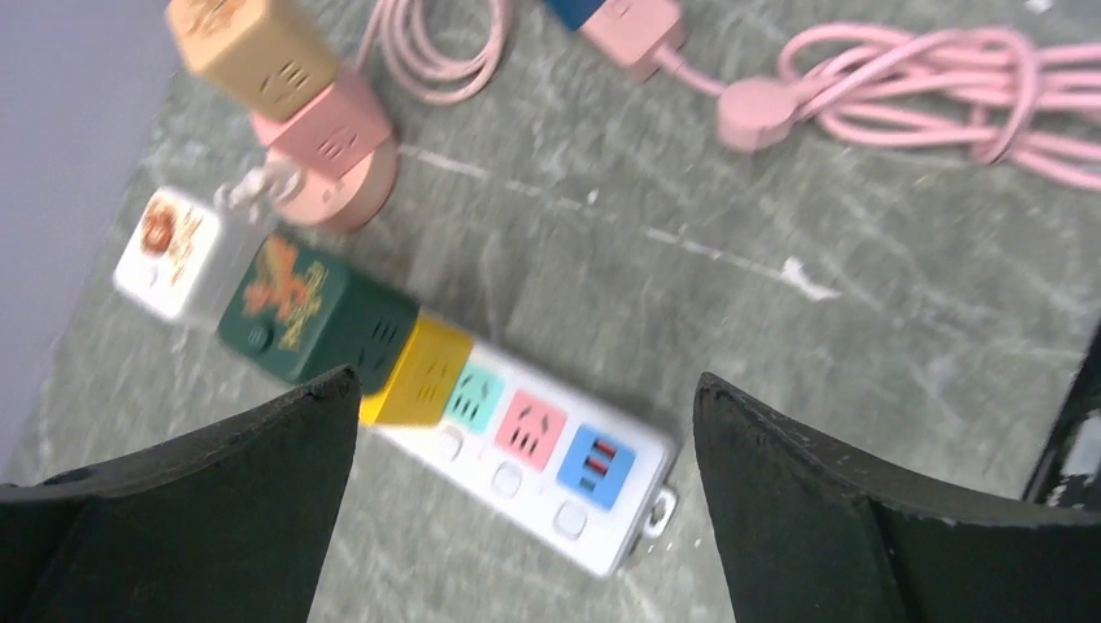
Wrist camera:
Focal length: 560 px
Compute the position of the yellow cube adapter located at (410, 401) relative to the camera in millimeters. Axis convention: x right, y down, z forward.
(-73, 46, 298)

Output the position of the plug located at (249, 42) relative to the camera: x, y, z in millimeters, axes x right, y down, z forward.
(-151, -137, 280)

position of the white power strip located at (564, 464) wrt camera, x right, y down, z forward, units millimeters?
(8, 80, 300)

